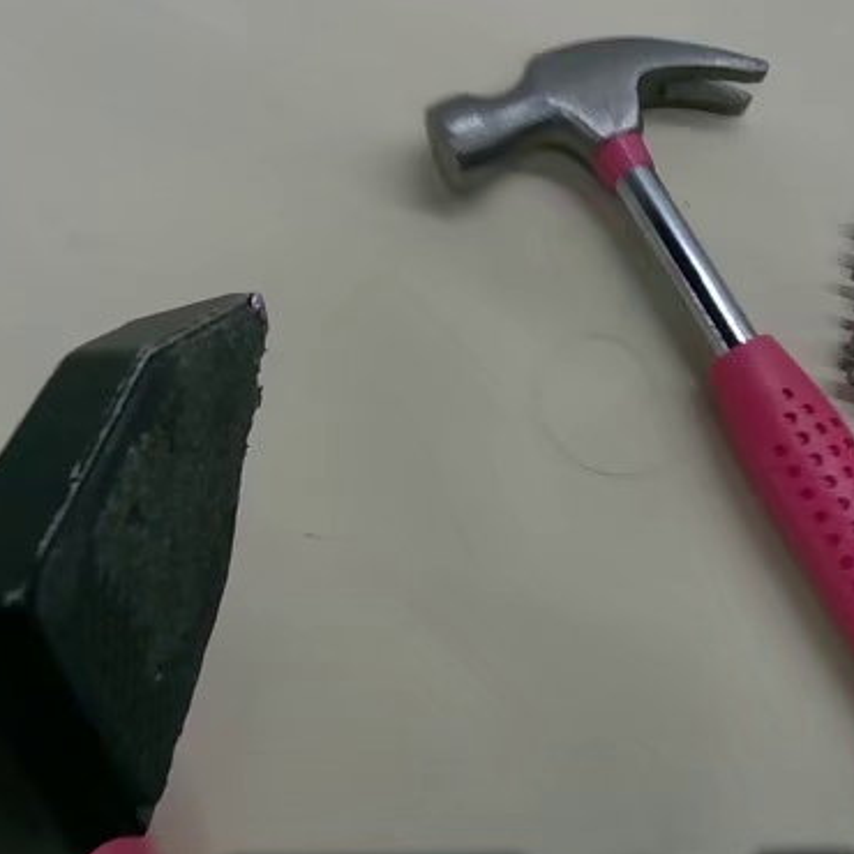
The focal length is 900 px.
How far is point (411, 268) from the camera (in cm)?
18.6
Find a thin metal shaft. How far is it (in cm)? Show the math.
Pixel: (658, 218)
Edges: (629, 171), (737, 346)
Size in pixels = √((737 − 629)² + (346 − 171)²) = 206 px
Real size ≈ 4.4 cm
Distance = focal length × real size / size in pixels = 900 × 4.4 / 206 = 19.2 cm
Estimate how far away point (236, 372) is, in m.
0.089
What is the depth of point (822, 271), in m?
0.193
